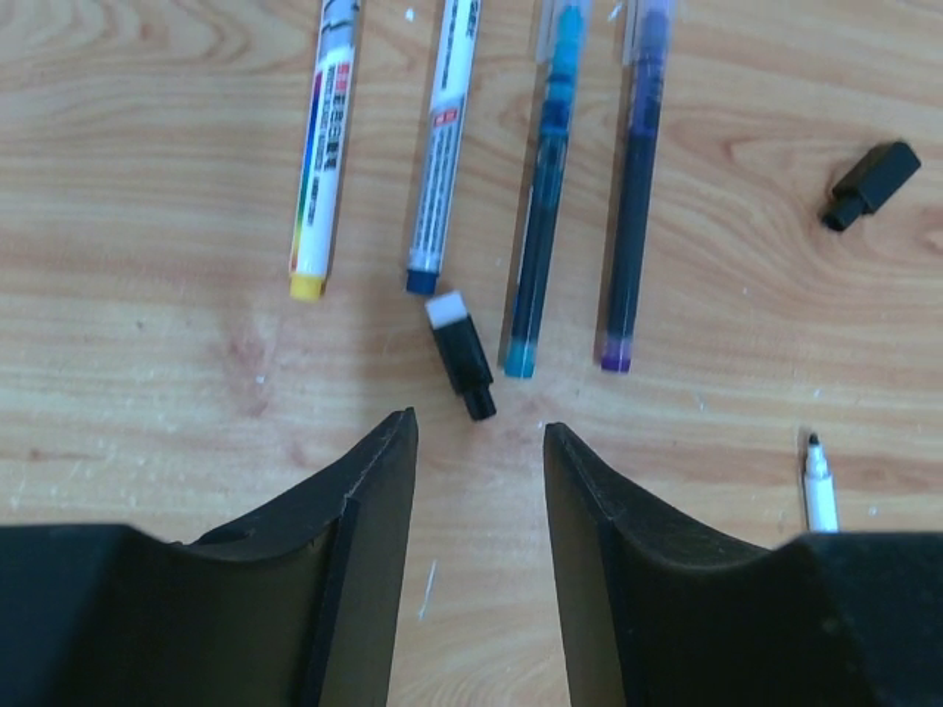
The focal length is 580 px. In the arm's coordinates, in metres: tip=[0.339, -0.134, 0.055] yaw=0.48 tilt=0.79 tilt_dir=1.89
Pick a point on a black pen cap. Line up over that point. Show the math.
Black pen cap: at (453, 327)
Going straight down, the gripper lands at: (462, 407)
Gap right in the image ≈ -0.004 m
Gap up in the image ≈ 0.025 m
Image right, in the arm's axes = (cos(yaw), sin(yaw)) = (cos(0.48), sin(0.48)) = (0.887, 0.462)
Image up, in the arm's axes = (-sin(yaw), cos(yaw)) = (-0.462, 0.887)
Move = gap right × image right + gap up × image up = -0.004 × (0.887, 0.462) + 0.025 × (-0.462, 0.887) = (-0.015, 0.020) m
New position = tip + move = (0.339, -0.134) + (-0.015, 0.020) = (0.324, -0.114) m
Distance to move = √((-0.015)² + 0.020²) = 0.025 m
Lined up to begin with (within 0.02 m)? 0.025 ≥ 0.02, so no
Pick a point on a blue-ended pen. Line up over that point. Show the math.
Blue-ended pen: at (528, 305)
Going straight down, the gripper lands at: (462, 407)
Gap right in the image ≈ 0.020 m
Gap up in the image ≈ 0.032 m
Image right, in the arm's axes = (cos(yaw), sin(yaw)) = (cos(0.48), sin(0.48)) = (0.887, 0.462)
Image up, in the arm's axes = (-sin(yaw), cos(yaw)) = (-0.462, 0.887)
Move = gap right × image right + gap up × image up = 0.020 × (0.887, 0.462) + 0.032 × (-0.462, 0.887) = (0.003, 0.038) m
New position = tip + move = (0.339, -0.134) + (0.003, 0.038) = (0.342, -0.096) m
Distance to move = √(0.003² + 0.038²) = 0.038 m
Lined up to begin with (within 0.02 m)? 0.038 ≥ 0.02, so no
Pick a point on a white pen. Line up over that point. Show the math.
White pen: at (817, 479)
Going straight down, the gripper lands at: (462, 407)
Gap right in the image ≈ 0.131 m
Gap up in the image ≈ -0.029 m
Image right, in the arm's axes = (cos(yaw), sin(yaw)) = (cos(0.48), sin(0.48)) = (0.887, 0.462)
Image up, in the arm's axes = (-sin(yaw), cos(yaw)) = (-0.462, 0.887)
Move = gap right × image right + gap up × image up = 0.131 × (0.887, 0.462) + (-0.029) × (-0.462, 0.887) = (0.130, 0.035) m
New position = tip + move = (0.339, -0.134) + (0.130, 0.035) = (0.469, -0.099) m
Distance to move = √(0.130² + 0.035²) = 0.135 m
Lined up to begin with (within 0.02 m)? 0.135 ≥ 0.02, so no
